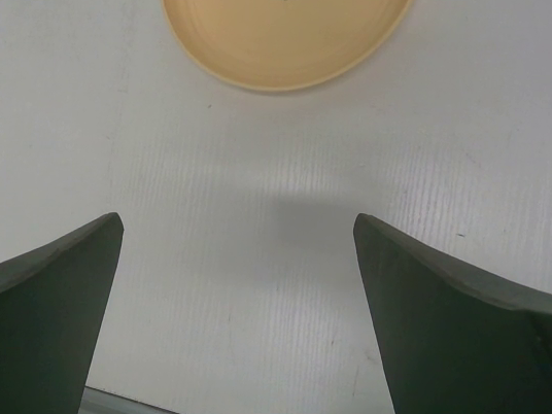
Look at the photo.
the pale yellow plate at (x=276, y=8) side relative to gripper (left/right) ... right
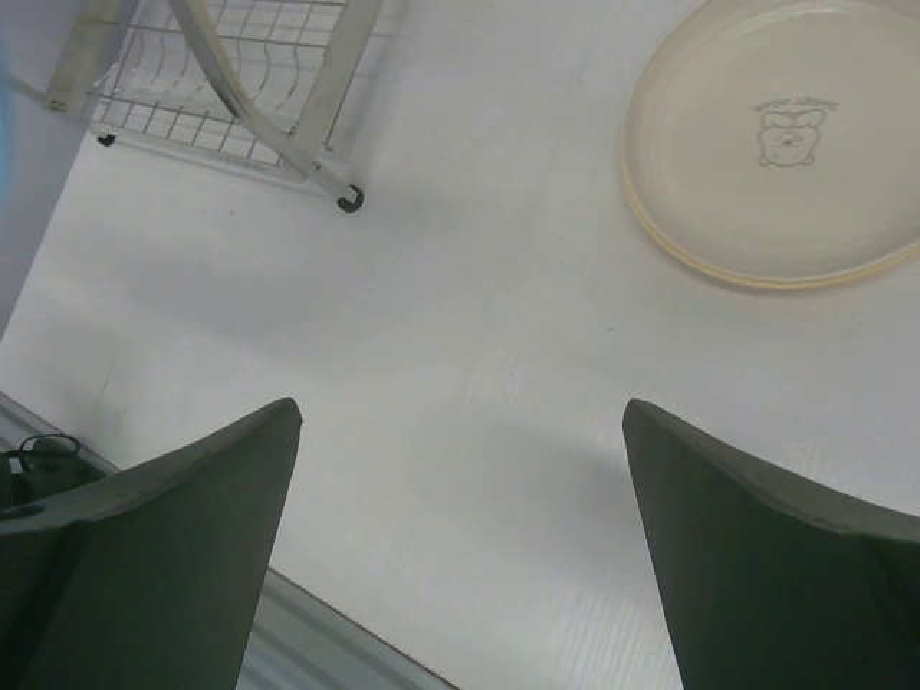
the pale yellow plate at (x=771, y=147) side relative to gripper (left/right) ... right
